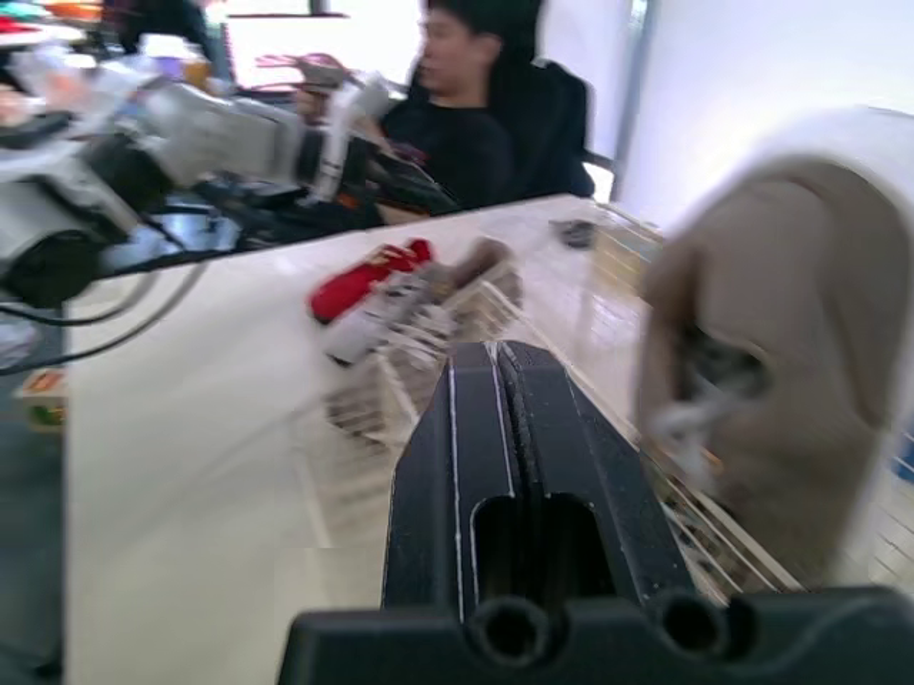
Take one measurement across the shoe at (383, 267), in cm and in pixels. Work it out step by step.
True size ≈ 15.9 cm
Endpoints: (311, 311), (427, 241)
Apparent size = √((427 - 311)² + (311 - 241)²) = 135 px
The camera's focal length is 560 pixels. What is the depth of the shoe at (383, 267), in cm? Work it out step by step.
Distance from the camera = focal length · true size / apparent size = 560 · 15.9 / 135 = 66.0 cm
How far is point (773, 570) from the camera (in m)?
0.21
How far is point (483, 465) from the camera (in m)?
0.07
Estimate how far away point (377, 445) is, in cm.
47.9
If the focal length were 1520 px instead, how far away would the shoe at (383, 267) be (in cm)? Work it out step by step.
Distance from the camera = focal length · true size / apparent size = 1520 · 15.9 / 135 = 179.0 cm
